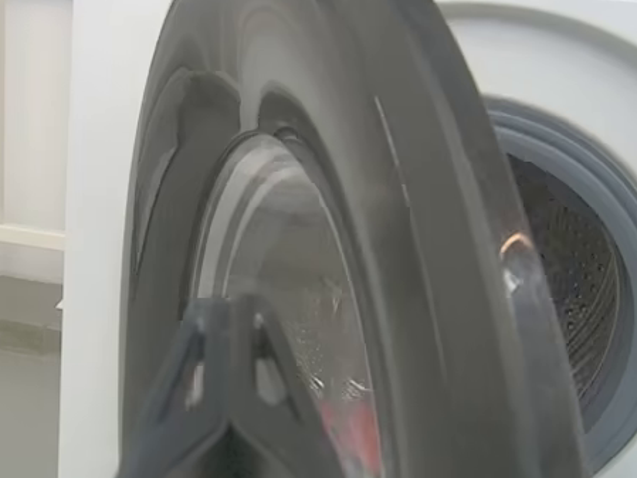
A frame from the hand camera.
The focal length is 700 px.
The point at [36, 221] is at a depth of 149.2 centimeters.
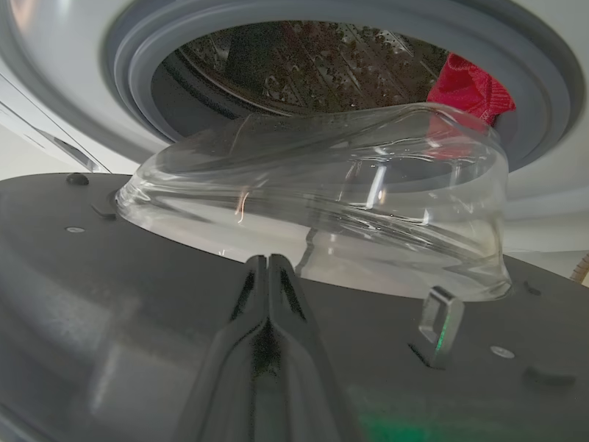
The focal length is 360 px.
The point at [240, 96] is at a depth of 40.7 centimeters.
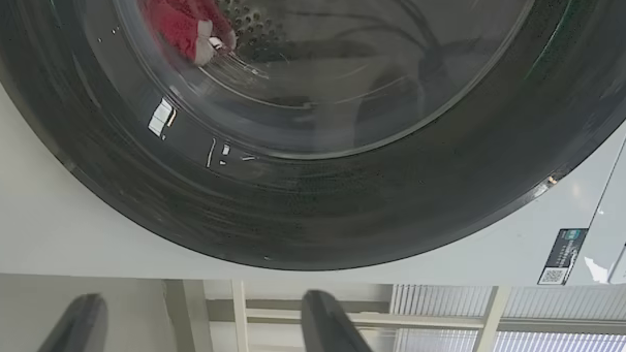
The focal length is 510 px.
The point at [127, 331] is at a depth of 124.8 centimeters.
